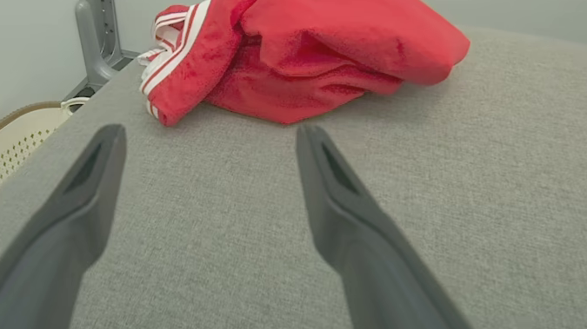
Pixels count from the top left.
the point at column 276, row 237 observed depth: 25.4 cm
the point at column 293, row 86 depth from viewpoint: 30.1 cm
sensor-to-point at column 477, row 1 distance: 78.9 cm
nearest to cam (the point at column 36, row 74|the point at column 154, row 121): The point at column 154, row 121
